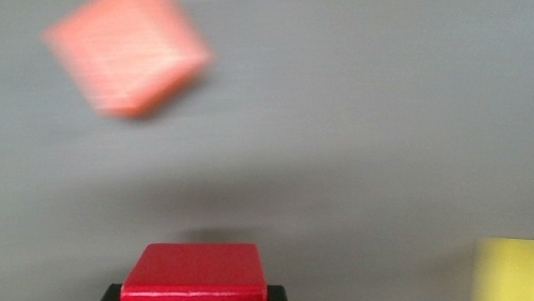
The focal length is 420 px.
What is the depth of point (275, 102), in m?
0.247
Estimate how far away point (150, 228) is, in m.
0.247
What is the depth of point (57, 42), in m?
0.236
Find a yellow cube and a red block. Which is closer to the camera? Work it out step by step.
Yellow cube: at (516, 287), depth ≈ 24.2 cm
Red block: at (128, 46), depth ≈ 19.5 cm
Depths: 19.5 < 24.2
Closer to the camera: red block
